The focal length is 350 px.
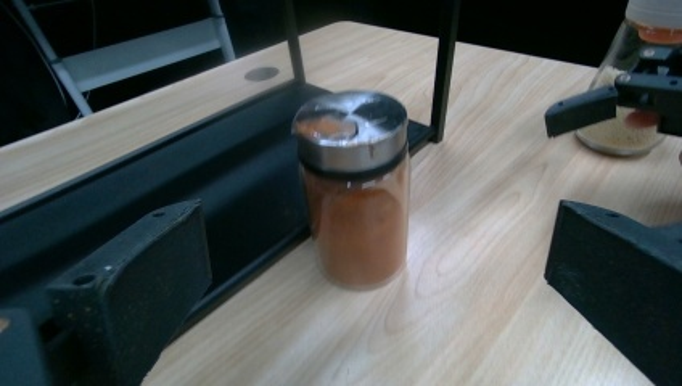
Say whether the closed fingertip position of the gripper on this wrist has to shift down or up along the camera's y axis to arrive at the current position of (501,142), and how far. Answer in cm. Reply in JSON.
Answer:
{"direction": "up", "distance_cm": 6.1}

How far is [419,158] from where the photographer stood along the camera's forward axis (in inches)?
13.97

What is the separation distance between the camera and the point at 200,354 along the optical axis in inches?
8.55

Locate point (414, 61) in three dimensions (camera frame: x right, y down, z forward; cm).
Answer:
(11.2, -20.3, 53.8)

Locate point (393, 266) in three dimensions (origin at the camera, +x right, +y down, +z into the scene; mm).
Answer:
(35, 49, 237)

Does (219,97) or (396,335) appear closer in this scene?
(396,335)

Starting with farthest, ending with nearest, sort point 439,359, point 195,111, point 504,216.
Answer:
1. point 195,111
2. point 504,216
3. point 439,359

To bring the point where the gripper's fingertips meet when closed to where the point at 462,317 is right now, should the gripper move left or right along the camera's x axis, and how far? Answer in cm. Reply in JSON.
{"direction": "right", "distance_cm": 6.8}

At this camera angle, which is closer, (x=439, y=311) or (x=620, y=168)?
(x=439, y=311)

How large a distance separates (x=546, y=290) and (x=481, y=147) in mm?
173

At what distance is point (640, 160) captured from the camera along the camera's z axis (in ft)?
1.063

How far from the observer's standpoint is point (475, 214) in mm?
289

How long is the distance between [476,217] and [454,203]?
2.3cm

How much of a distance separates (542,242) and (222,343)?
9.41 inches

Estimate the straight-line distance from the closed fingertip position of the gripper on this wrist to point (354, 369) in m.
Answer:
0.131

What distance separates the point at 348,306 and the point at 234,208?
0.131 metres

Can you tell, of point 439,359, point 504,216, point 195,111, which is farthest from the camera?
point 195,111

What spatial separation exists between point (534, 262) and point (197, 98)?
0.468 meters

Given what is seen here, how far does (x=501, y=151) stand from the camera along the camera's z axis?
0.353 metres

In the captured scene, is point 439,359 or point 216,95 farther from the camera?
point 216,95

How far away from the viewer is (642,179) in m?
0.304

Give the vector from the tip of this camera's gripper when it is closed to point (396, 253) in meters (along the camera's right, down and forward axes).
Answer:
(0.027, 0.032, 0.119)

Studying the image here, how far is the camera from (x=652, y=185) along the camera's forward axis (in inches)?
11.71

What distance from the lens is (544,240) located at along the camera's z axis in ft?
0.864

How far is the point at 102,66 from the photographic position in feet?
4.681

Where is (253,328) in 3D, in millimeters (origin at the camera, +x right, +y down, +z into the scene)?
(-58, 89, 228)

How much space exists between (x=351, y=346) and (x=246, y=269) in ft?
0.305
